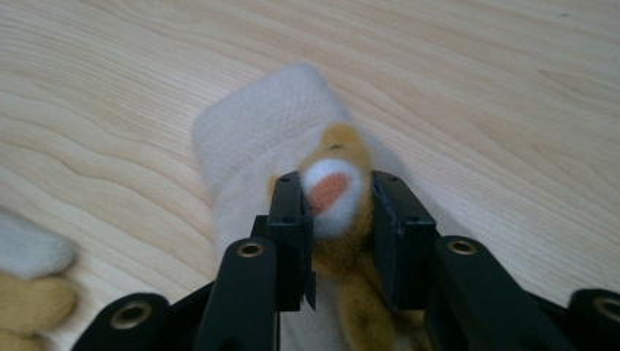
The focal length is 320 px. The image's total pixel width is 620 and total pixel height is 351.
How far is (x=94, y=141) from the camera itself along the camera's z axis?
17.8cm

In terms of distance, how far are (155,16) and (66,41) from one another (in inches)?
2.43

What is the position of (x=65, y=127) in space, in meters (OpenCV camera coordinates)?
(-0.142, -0.027, 0.183)

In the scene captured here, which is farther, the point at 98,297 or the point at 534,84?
the point at 534,84

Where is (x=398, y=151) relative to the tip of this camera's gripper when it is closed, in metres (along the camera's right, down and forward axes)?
(0.038, -0.019, 0.056)

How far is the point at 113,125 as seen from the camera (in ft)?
0.598

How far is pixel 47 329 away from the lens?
0.131 meters

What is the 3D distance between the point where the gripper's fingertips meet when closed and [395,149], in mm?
70

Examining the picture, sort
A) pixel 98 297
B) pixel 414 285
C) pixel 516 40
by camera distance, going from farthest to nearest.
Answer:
pixel 516 40 → pixel 98 297 → pixel 414 285

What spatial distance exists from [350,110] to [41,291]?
169 mm

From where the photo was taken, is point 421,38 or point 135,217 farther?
point 421,38

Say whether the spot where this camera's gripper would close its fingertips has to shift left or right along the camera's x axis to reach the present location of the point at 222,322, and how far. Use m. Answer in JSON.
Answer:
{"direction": "left", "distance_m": 0.023}

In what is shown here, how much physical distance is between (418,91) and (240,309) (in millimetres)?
169

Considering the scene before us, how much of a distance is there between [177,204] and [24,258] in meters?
0.071

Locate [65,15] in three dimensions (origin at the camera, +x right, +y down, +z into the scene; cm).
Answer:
(-17.8, -11.6, 23.0)

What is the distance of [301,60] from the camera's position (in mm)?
201

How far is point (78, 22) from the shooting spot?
226 millimetres

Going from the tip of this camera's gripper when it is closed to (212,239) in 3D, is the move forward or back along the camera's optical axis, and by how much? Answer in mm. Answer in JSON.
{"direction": "forward", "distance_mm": 35}

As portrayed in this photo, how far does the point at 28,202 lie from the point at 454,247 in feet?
0.651

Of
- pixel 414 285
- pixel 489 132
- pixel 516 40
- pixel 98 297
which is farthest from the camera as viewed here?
pixel 516 40

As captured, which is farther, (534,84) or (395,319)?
(534,84)

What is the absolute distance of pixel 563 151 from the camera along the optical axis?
6.52 inches

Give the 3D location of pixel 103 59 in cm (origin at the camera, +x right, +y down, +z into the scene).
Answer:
(-13.6, -7.6, 20.8)

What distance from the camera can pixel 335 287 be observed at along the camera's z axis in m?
0.095

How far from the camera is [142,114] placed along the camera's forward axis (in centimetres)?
18.5

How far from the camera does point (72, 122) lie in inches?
7.27

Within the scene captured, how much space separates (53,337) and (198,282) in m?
0.062
